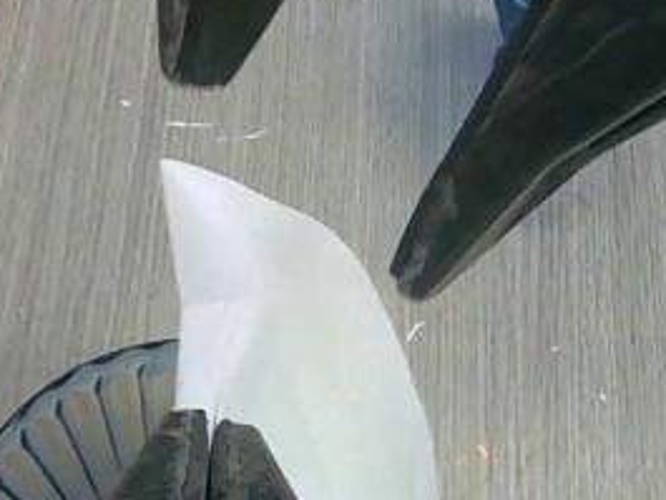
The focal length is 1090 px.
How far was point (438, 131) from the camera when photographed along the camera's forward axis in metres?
0.432

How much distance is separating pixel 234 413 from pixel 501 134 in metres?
0.062

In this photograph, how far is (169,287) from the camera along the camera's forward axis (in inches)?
14.93

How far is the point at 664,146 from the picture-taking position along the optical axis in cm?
44.9

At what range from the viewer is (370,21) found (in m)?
0.450

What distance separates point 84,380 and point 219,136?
21.7 centimetres

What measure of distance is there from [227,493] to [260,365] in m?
0.052

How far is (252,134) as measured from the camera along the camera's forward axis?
0.414 metres

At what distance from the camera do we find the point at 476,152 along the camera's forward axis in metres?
0.120

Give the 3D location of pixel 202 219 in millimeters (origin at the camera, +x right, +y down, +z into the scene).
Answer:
(-22, -5, 178)

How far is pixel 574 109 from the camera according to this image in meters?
0.108

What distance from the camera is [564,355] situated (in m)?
0.398

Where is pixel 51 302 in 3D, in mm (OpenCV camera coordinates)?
(-97, 18, 368)

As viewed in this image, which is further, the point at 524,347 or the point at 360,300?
the point at 524,347

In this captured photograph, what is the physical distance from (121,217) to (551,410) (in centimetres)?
16.7

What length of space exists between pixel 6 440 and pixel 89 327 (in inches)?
6.81

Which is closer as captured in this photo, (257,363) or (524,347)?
(257,363)

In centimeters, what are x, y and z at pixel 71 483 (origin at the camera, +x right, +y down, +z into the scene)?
(-5.0, 4.5, 20.3)

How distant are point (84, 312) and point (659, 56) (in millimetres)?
296

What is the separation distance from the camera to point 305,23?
17.45 inches
